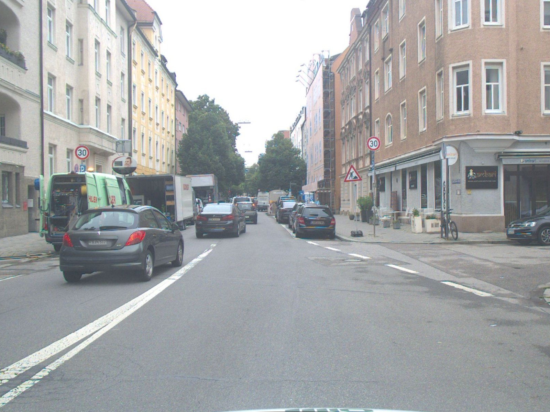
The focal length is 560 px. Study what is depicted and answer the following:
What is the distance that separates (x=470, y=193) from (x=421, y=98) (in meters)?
7.56

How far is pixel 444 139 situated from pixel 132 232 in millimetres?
16307

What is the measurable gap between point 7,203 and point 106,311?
1944cm

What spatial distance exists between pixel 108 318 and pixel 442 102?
20169mm

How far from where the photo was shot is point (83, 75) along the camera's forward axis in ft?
114

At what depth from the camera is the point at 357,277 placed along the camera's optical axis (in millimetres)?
11353

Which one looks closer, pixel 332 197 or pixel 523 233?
pixel 523 233

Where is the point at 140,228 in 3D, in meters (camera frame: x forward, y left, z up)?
(10.96, 2.62, -0.42)

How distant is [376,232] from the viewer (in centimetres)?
2533

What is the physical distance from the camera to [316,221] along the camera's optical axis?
23.9 metres

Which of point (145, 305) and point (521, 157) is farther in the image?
point (521, 157)

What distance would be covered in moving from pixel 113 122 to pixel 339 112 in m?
26.9

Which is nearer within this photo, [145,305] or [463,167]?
[145,305]

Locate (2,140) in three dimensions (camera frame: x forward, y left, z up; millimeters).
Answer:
(23698, 11372, 2611)

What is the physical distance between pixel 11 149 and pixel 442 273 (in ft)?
66.4

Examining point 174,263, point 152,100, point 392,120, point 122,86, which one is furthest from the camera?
point 152,100

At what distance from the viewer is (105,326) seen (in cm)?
711

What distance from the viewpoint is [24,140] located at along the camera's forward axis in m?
26.6

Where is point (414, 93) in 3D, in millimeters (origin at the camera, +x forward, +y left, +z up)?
(29600, -7500, 5797)

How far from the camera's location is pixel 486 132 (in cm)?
2236

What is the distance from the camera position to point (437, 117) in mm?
24544

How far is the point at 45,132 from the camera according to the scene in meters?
29.2

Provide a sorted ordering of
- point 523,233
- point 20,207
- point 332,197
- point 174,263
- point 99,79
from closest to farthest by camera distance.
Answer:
point 174,263 → point 523,233 → point 20,207 → point 99,79 → point 332,197
